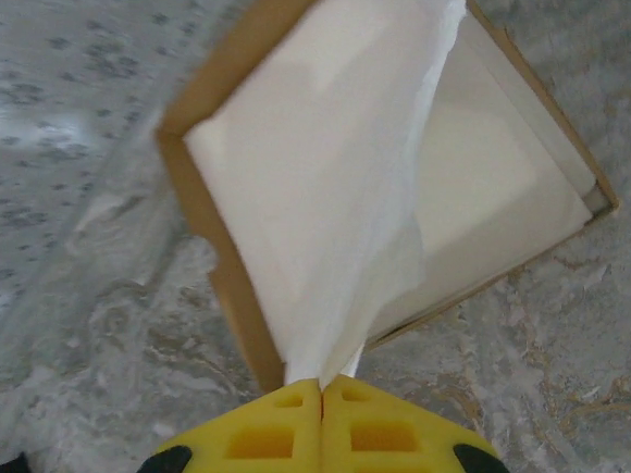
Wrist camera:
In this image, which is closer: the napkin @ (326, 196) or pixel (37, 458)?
the napkin @ (326, 196)
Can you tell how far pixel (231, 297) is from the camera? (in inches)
11.2 in
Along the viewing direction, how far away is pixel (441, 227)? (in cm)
22.7 cm
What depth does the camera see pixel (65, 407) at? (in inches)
20.1 in
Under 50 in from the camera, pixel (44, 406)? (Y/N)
Y
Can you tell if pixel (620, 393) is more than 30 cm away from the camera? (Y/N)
N
